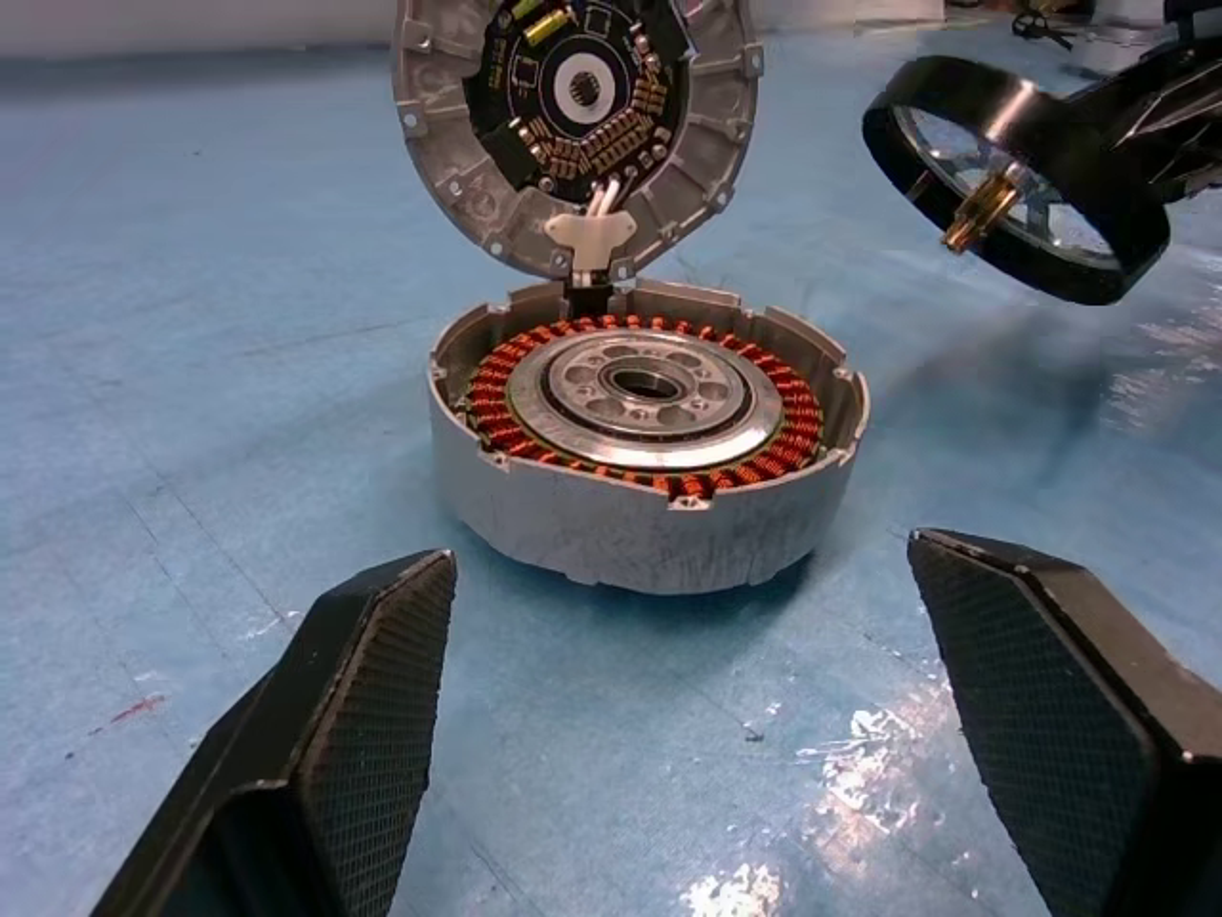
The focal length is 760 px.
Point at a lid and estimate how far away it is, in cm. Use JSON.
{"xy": [554, 113], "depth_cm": 17.1}
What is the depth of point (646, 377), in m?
0.163
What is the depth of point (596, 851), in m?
0.108
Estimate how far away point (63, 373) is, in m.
0.190
